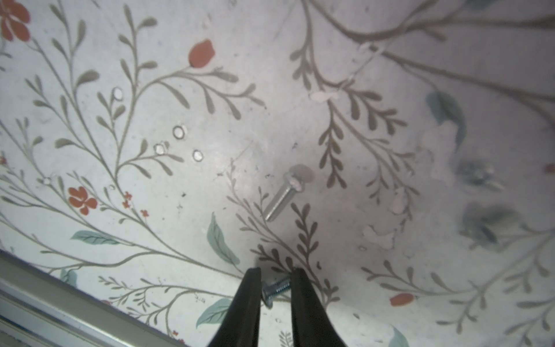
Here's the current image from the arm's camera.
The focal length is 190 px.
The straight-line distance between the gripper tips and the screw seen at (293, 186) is 0.05 metres.
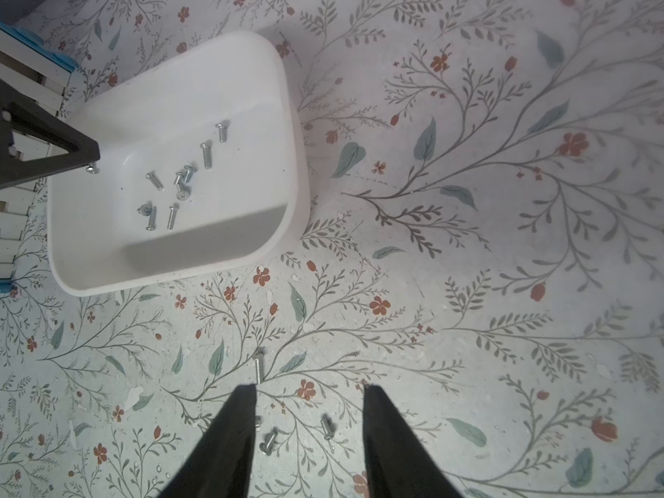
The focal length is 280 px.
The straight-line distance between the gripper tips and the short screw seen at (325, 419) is 0.15 metres.
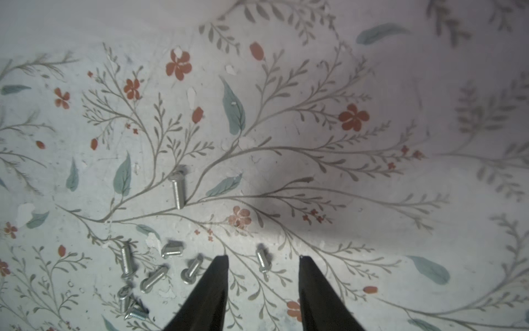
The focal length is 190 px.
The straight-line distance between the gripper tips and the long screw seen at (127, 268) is 0.12 metres.
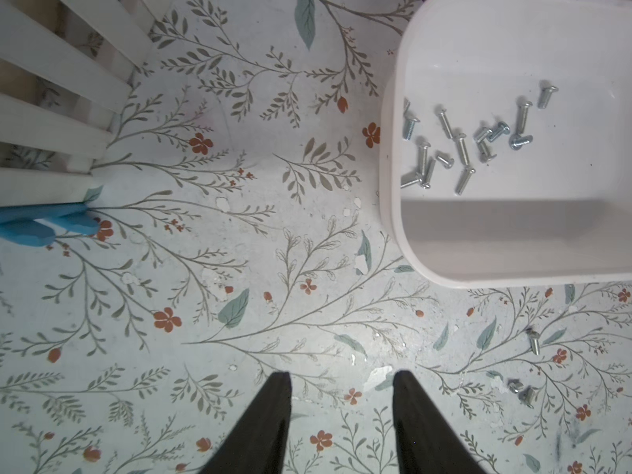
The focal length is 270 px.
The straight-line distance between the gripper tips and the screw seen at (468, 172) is 0.19 metres.
